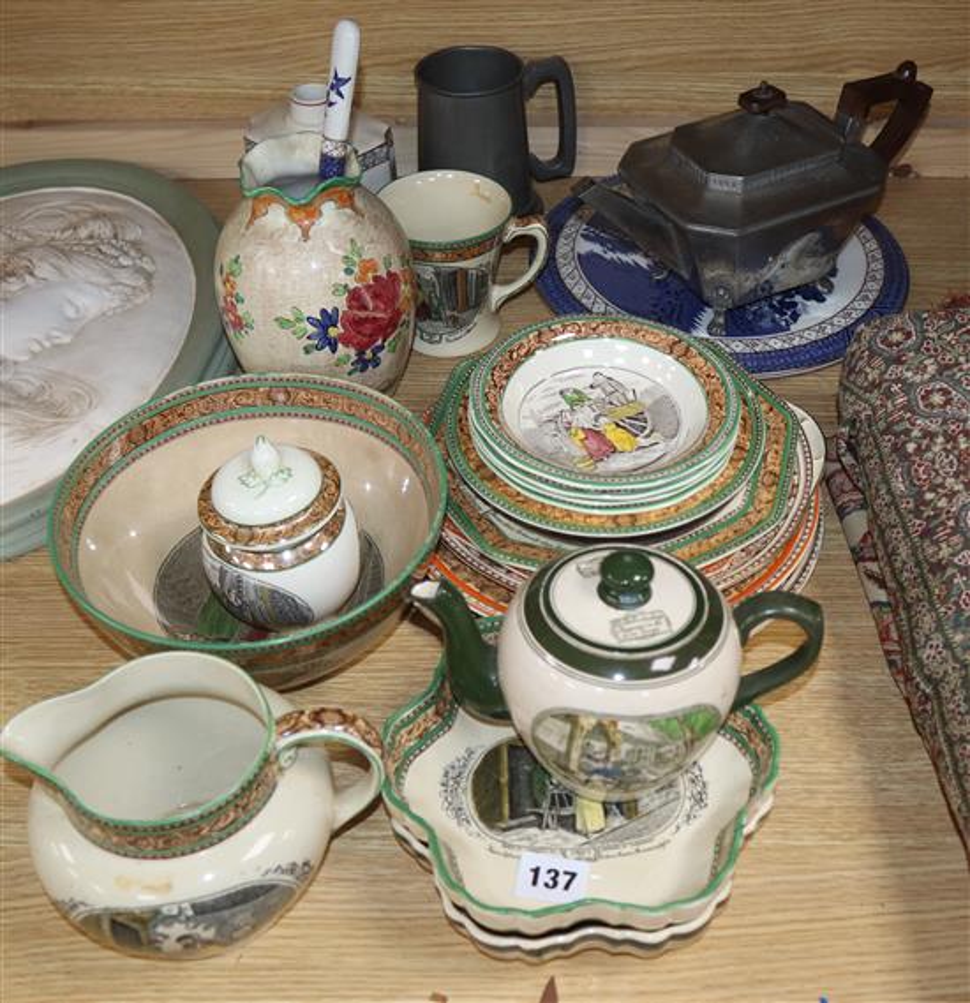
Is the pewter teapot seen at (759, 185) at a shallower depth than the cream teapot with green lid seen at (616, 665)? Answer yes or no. No
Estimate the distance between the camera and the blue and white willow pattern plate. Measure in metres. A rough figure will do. About 1.3 meters
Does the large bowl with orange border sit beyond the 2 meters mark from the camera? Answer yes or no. No
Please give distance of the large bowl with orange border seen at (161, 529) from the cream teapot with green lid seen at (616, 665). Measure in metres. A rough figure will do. About 0.4 meters
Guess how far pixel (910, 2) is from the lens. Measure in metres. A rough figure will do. About 1.4 meters
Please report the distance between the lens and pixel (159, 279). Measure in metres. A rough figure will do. About 1.3 meters
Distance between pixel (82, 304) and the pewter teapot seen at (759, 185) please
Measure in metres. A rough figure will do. About 0.5 meters
